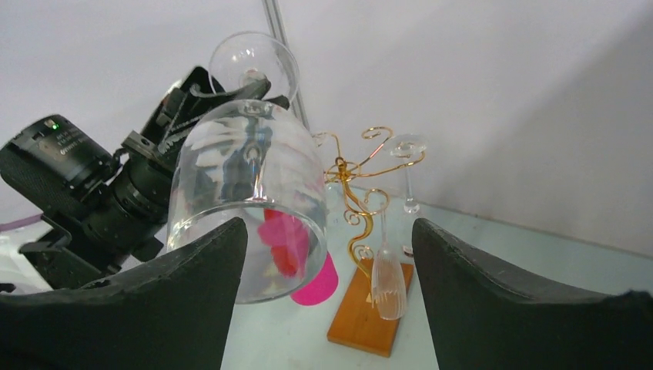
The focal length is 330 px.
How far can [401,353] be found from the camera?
582 millimetres

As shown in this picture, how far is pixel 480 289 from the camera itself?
0.081 m

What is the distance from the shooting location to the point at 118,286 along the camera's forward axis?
0.076m

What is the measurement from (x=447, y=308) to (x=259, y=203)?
0.071m

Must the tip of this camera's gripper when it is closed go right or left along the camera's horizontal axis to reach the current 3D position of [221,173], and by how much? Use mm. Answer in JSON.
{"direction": "left", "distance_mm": 40}

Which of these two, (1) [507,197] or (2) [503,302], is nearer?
(2) [503,302]

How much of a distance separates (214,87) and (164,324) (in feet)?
0.910

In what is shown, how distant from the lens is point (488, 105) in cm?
70.9

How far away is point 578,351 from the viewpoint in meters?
0.054

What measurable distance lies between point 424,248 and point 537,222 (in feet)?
2.594

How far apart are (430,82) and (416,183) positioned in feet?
0.959

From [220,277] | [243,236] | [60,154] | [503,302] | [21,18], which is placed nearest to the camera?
[503,302]

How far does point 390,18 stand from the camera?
742mm

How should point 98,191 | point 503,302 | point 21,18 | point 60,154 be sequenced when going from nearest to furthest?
point 503,302 → point 60,154 → point 98,191 → point 21,18

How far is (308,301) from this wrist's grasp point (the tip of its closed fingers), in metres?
0.375

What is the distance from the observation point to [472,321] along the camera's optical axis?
0.087 metres

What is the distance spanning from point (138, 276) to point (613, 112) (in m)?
0.761

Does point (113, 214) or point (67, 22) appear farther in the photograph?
point (67, 22)

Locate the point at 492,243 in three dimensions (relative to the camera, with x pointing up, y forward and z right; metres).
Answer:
(-0.134, 0.758, 0.375)

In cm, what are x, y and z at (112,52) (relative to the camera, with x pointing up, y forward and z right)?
(27.0, 66.7, -44.2)

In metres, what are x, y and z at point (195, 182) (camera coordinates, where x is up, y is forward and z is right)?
(0.001, 0.129, -0.052)

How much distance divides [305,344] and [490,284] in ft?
2.071

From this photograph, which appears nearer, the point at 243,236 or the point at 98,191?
the point at 243,236

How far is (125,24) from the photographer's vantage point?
67.4 cm

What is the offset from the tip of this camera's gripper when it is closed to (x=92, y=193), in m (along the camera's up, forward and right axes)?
(0.012, 0.113, -0.188)

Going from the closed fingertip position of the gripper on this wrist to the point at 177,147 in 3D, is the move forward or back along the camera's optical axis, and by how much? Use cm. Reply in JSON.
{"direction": "forward", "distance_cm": 6.2}

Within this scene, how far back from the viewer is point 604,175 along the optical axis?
64.1 centimetres
